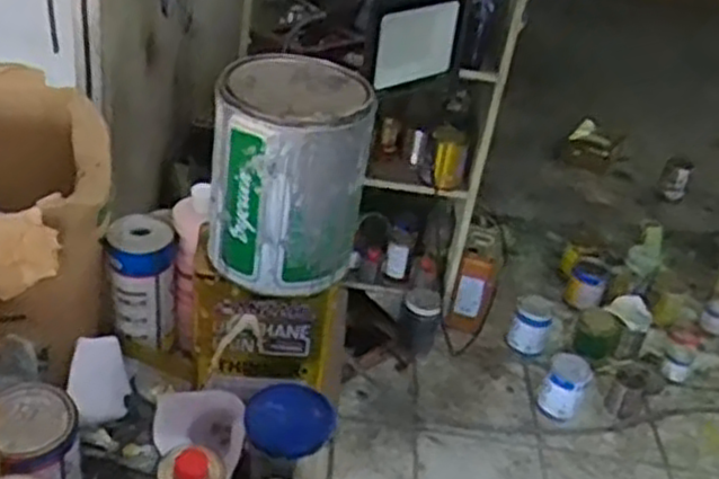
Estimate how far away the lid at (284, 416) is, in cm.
95.9
